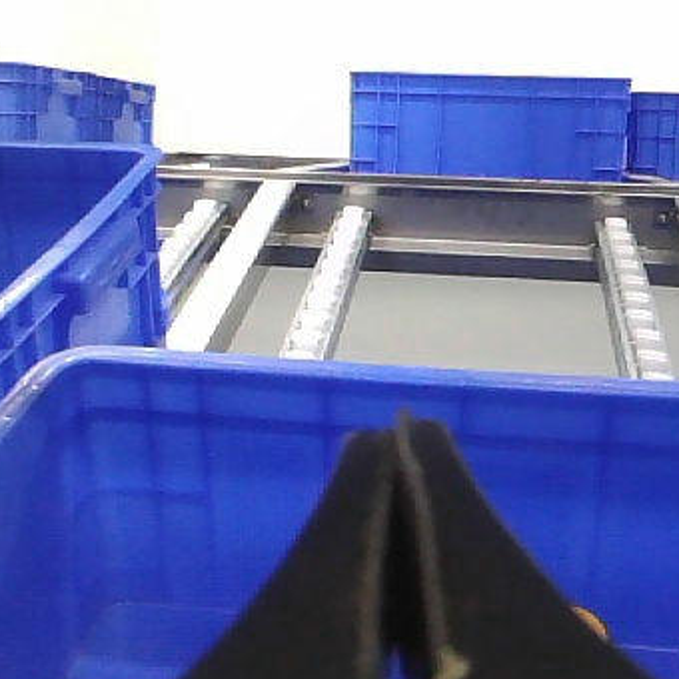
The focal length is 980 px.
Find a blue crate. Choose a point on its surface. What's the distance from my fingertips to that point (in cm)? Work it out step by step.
Where the fingertips would meet: pixel (402, 500), depth ≈ 11.7 cm
Blue crate: pixel (540, 128), depth ≈ 150.3 cm
Forward = object depth - fingertip depth = 150.3 - 11.7 = 138.6 cm
Right of the fingertips ≈ 24.6 cm
Down from the fingertips ≈ -18.8 cm
Total distance = √(forward² + right² + down²) = √(138.6² + 24.6² + (-18.8)²) = 142.0 cm
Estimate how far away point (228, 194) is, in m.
1.170
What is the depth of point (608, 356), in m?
0.949
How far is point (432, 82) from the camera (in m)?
1.503
